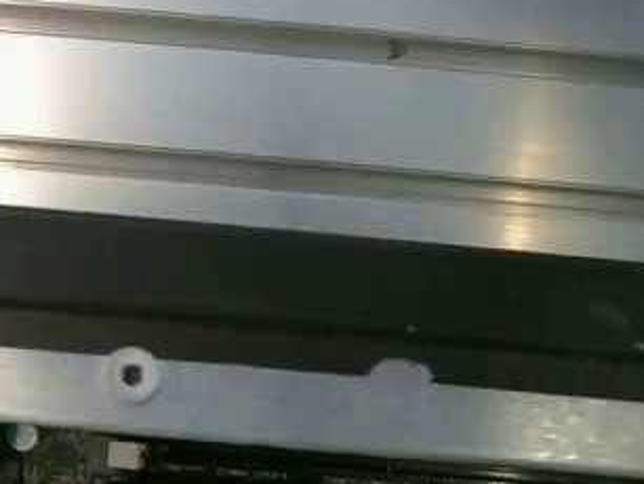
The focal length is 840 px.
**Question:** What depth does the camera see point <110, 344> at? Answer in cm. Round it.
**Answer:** Depth: 7 centimeters.

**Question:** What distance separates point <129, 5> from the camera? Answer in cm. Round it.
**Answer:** The depth is 24 centimeters.

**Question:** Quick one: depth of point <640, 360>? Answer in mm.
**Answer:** It's about 77 millimeters away.

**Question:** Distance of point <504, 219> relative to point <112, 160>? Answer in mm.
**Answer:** 115 millimeters or so.

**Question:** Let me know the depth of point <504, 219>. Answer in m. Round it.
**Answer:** Approximately 0.26 meters.

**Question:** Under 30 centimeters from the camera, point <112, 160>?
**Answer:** Yep.

